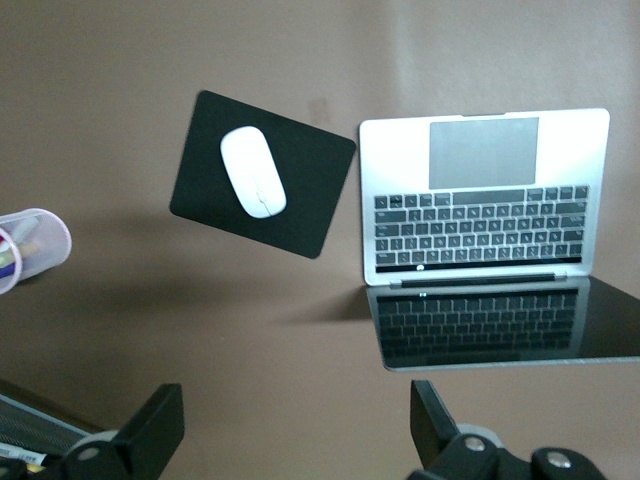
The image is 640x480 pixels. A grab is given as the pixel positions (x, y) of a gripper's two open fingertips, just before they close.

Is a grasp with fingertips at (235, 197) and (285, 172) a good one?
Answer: Yes

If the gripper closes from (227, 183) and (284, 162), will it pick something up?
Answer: Yes

